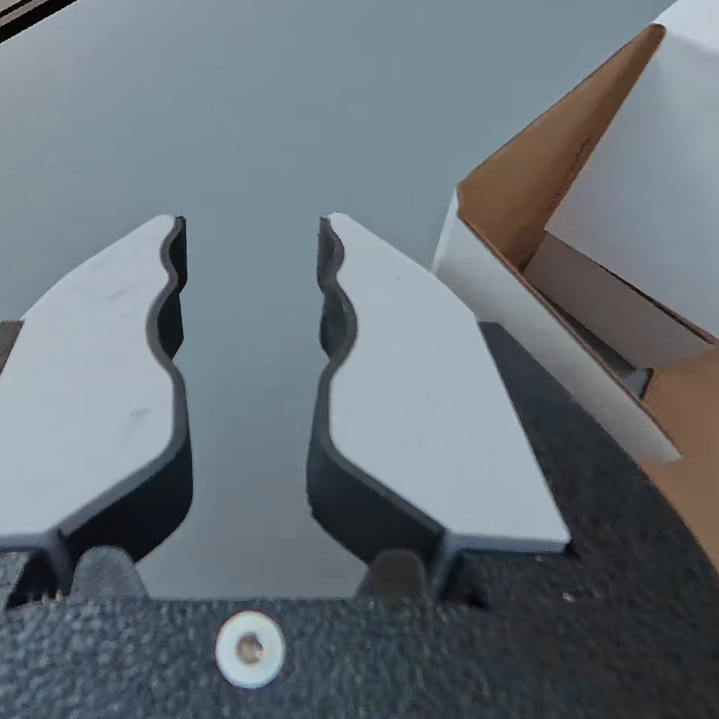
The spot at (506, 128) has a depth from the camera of 9.0 inches.
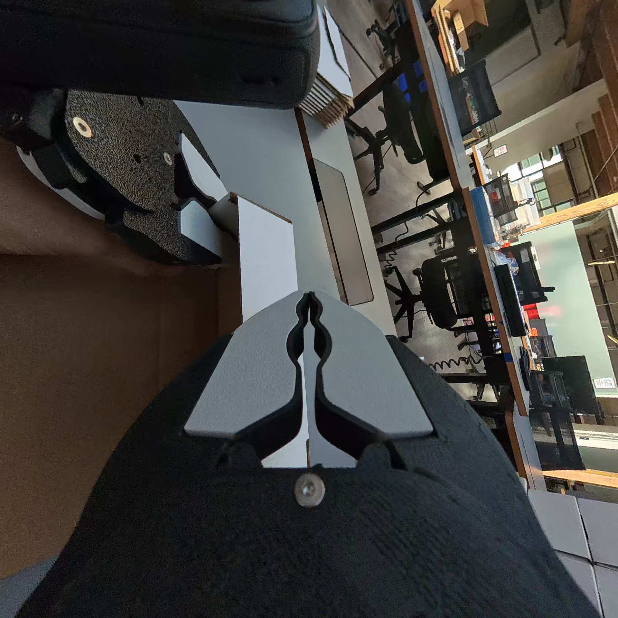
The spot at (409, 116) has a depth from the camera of 78.0 inches.
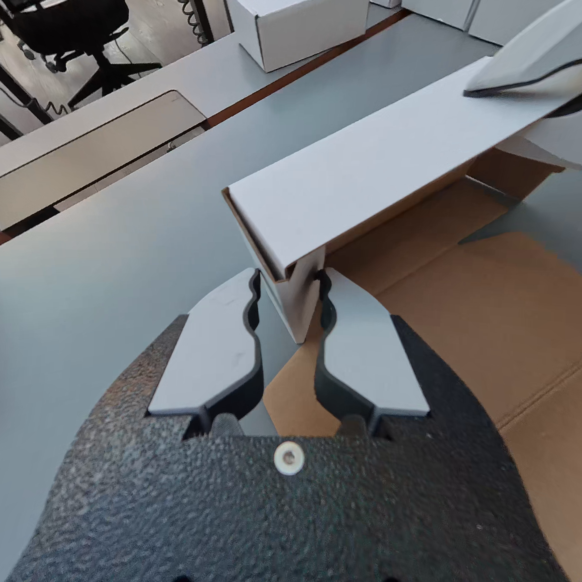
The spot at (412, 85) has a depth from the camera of 11.2 inches.
